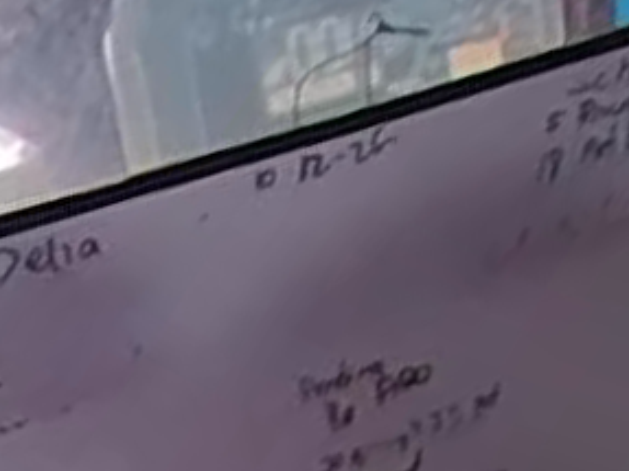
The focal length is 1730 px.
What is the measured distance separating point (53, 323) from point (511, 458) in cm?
24.8

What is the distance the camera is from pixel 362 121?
0.69 m

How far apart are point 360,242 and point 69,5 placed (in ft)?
0.56

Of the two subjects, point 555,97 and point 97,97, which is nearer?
point 97,97

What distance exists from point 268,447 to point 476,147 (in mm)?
154

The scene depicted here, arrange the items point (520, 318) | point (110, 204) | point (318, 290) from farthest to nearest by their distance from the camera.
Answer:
point (520, 318) > point (318, 290) > point (110, 204)

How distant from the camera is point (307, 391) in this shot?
725 mm

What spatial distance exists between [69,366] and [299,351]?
0.10 m

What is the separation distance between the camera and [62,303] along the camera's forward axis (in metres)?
0.66

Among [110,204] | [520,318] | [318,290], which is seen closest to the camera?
[110,204]

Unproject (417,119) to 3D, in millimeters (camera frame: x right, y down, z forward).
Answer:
(41, -47, 692)

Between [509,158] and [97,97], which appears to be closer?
[97,97]

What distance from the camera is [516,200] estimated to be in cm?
75.9

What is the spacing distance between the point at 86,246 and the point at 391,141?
132mm

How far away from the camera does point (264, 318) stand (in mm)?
707

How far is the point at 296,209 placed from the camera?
2.277 feet

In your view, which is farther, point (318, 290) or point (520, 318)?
point (520, 318)

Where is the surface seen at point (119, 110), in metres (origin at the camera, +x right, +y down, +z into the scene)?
(-0.073, -0.047, 0.659)

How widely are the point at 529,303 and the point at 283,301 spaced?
0.15 m

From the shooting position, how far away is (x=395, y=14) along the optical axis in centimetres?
71.6

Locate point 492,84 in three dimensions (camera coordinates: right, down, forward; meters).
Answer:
(0.073, -0.062, 0.710)

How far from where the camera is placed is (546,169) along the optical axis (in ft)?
2.48

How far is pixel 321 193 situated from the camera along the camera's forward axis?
0.70 meters
